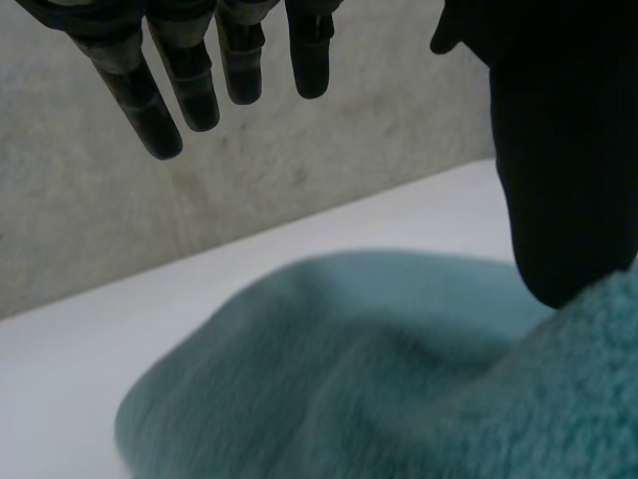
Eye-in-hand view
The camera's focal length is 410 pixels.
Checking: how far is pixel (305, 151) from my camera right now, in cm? 69.3 cm
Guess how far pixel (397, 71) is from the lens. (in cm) 75.8 cm
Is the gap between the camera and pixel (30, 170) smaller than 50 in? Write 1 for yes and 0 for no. 1
